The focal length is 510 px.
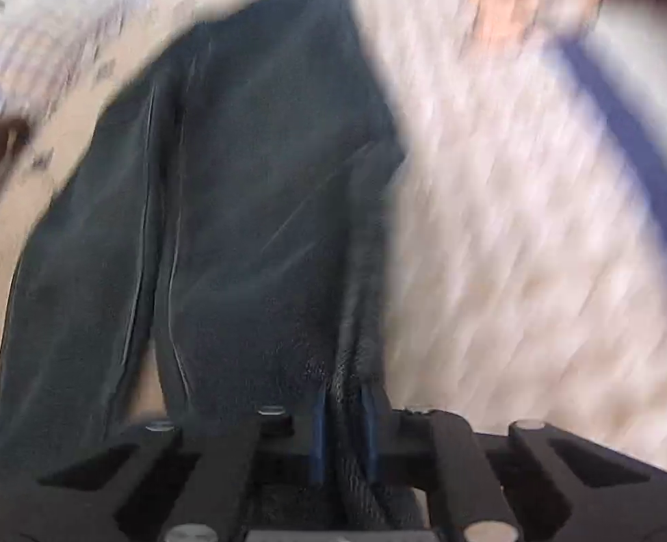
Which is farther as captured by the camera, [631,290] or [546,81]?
[546,81]

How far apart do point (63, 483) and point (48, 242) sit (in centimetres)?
37.2

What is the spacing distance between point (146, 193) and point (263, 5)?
31.8cm

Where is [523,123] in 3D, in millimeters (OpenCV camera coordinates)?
(106, -82, 262)

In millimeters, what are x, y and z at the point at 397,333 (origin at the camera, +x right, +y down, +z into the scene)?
(27, 26, 213)

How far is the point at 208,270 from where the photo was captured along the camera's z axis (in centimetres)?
27.6

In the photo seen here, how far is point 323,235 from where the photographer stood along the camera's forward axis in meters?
0.230

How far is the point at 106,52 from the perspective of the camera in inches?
37.84

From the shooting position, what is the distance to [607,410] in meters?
0.153

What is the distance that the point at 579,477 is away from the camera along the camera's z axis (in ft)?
0.235

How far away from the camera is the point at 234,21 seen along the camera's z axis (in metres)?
0.530

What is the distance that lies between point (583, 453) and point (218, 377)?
6.07 inches

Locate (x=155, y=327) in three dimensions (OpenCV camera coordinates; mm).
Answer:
(-99, 31, 269)

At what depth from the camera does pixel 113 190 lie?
38.4cm

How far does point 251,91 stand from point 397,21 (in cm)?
14.7

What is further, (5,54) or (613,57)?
(5,54)

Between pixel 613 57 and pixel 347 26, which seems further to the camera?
pixel 347 26

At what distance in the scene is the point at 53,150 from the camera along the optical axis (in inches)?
25.13

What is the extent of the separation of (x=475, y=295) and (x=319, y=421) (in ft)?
0.422

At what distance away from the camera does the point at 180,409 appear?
201 millimetres

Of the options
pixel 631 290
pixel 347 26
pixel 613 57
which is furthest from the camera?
pixel 347 26

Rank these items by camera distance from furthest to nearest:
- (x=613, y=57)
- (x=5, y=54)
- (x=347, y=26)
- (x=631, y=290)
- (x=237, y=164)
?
1. (x=5, y=54)
2. (x=347, y=26)
3. (x=237, y=164)
4. (x=613, y=57)
5. (x=631, y=290)

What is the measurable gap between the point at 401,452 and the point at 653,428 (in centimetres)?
11.1
